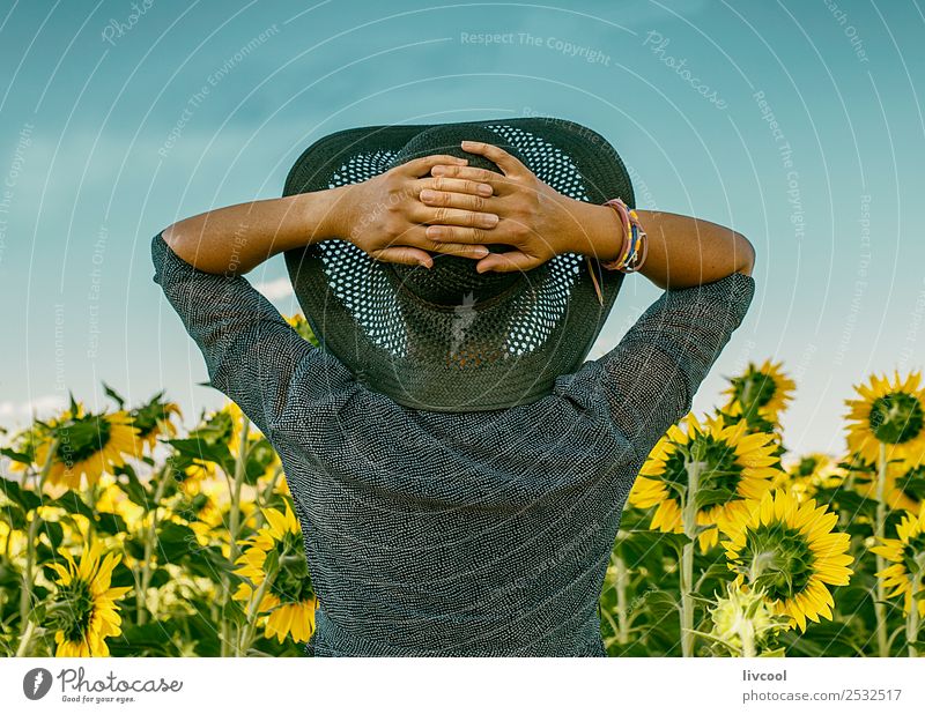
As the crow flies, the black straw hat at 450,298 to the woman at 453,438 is 0.15 meters.
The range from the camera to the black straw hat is 1.60 meters.
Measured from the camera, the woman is 1.62 meters away.
